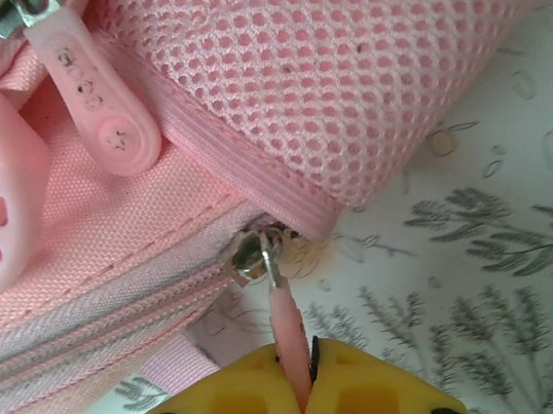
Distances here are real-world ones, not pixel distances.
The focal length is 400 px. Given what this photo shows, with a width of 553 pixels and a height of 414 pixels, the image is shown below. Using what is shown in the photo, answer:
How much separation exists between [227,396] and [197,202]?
4.3 centimetres

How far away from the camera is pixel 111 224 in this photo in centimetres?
9.4

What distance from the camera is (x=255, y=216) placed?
97mm

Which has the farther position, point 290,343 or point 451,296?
point 451,296

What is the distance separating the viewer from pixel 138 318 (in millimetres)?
106

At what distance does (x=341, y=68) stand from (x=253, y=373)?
0.061 m

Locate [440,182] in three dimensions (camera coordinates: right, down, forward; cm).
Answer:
(5.7, -0.9, 13.7)

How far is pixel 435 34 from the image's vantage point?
77 millimetres

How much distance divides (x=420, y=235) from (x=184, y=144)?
8.8 centimetres

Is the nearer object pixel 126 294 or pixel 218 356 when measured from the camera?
pixel 126 294

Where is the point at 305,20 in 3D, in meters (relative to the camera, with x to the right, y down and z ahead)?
(0.006, -0.037, 0.079)

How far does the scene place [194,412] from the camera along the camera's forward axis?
0.206ft

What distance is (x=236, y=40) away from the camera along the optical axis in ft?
0.266

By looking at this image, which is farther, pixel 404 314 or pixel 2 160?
pixel 404 314

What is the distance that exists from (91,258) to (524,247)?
12.7 cm

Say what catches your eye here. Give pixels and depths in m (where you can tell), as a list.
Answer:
- mesh side pocket [327, 79]
- metal slider [253, 256]: 0.099 m

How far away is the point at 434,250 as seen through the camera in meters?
0.134

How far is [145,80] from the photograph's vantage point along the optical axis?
8.7 cm
